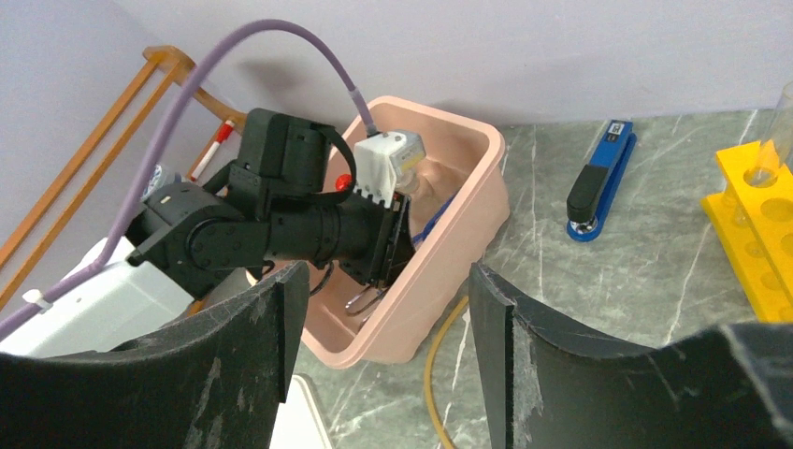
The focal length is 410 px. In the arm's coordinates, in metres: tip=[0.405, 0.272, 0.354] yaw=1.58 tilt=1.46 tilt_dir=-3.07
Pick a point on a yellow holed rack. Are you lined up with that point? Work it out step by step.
Yellow holed rack: pixel (757, 224)
Spot straight below the gripper: (553, 406)
Error right in the picture ≈ 0.194 m
Error up in the picture ≈ 0.106 m
Picture right, in the arm's axes = (cos(yaw), sin(yaw)) = (cos(1.58), sin(1.58)) = (-0.009, 1.000)
Picture up, in the arm's axes = (-sin(yaw), cos(yaw)) = (-1.000, -0.009)
Move = error right × picture right + error up × picture up = 0.194 × (-0.009, 1.000) + 0.106 × (-1.000, -0.009) = (-0.108, 0.193) m
Goal = tip + move = (0.405, 0.272) + (-0.108, 0.193) = (0.297, 0.465) m
Distance to move = √((-0.108)² + 0.193²) = 0.221 m
Lined up (within 0.02 m)? 0.221 ≥ 0.02, so no
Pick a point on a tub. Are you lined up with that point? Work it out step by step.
Tub: pixel (439, 271)
Spot straight below the gripper: (553, 406)
Error right in the picture ≈ -0.079 m
Error up in the picture ≈ 0.127 m
Picture right, in the arm's axes = (cos(yaw), sin(yaw)) = (cos(1.58), sin(1.58)) = (-0.009, 1.000)
Picture up, in the arm's axes = (-sin(yaw), cos(yaw)) = (-1.000, -0.009)
Move = error right × picture right + error up × picture up = -0.079 × (-0.009, 1.000) + 0.127 × (-1.000, -0.009) = (-0.126, -0.080) m
Goal = tip + move = (0.405, 0.272) + (-0.126, -0.080) = (0.279, 0.192) m
Distance to move = √((-0.126)² + (-0.080)²) = 0.149 m
Lined up (within 0.02 m)? 0.149 ≥ 0.02, so no
